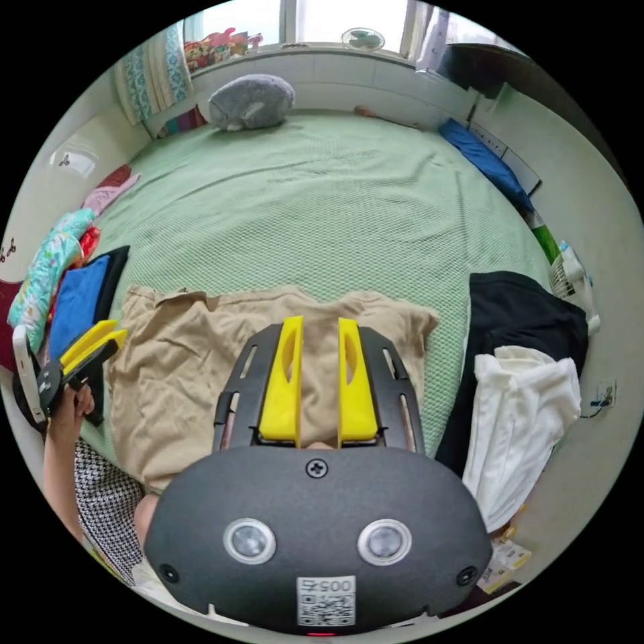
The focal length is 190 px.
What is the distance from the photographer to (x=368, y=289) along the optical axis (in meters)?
0.24

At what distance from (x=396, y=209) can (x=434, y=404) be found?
0.34 meters

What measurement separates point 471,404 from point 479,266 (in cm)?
26.6

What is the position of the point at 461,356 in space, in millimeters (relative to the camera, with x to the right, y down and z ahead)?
(194, 44, 220)

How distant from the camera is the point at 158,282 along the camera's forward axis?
0.25 m

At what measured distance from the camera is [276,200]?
300mm

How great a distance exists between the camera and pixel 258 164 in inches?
14.59

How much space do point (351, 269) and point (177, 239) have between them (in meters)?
0.33

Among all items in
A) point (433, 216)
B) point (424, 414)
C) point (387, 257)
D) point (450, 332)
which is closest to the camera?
point (424, 414)

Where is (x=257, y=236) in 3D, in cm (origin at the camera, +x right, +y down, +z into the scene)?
(-11.0, -14.5, 27.7)

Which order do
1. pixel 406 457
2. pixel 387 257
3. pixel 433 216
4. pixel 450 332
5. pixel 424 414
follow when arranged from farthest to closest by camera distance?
pixel 433 216 > pixel 387 257 > pixel 450 332 > pixel 424 414 > pixel 406 457

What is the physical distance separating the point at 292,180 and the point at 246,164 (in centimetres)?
19.1

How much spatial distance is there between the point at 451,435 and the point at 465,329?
0.499 ft

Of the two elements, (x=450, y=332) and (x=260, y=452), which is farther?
(x=450, y=332)

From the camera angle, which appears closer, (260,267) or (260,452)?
(260,452)

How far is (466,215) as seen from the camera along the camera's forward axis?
1.065 feet

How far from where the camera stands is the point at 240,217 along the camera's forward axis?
0.29 metres

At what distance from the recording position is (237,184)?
13.05 inches

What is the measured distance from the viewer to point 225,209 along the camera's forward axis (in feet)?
0.98

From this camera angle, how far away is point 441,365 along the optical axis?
0.710ft

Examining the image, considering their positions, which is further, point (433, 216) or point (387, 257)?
point (433, 216)

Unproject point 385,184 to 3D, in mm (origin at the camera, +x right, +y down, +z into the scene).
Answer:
(134, -307, 332)

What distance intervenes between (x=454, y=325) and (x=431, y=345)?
0.05 metres
